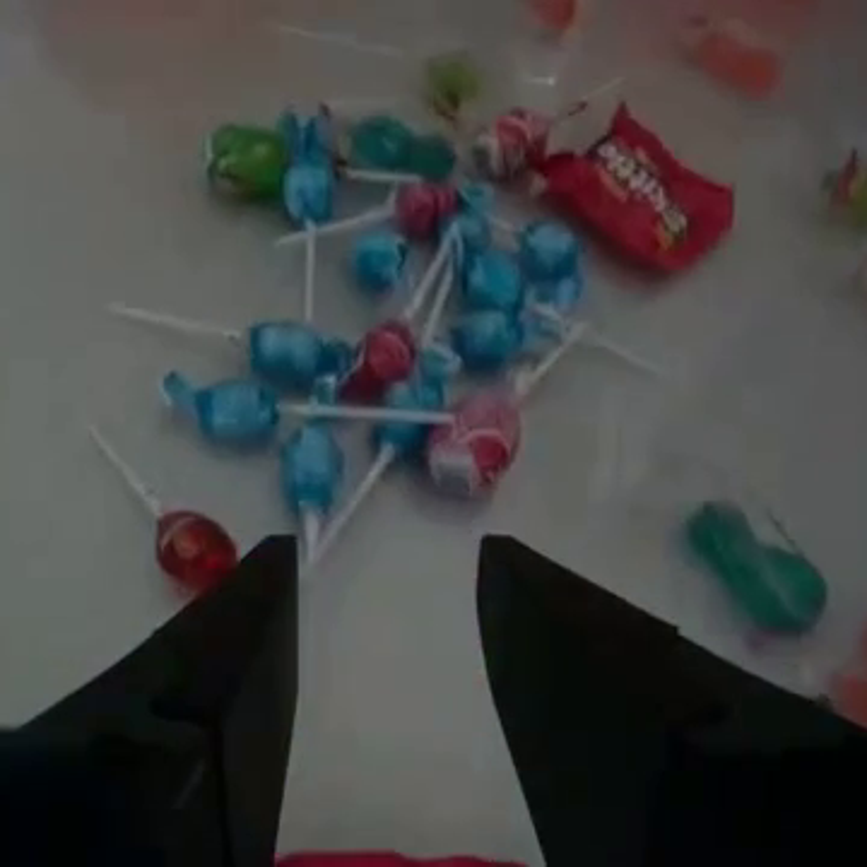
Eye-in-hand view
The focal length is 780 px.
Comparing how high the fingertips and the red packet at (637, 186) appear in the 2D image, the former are lower.
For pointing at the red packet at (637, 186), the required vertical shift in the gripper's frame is up.
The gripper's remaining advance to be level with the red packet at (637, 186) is 9 in.
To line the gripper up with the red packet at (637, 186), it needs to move 5 in to the right.
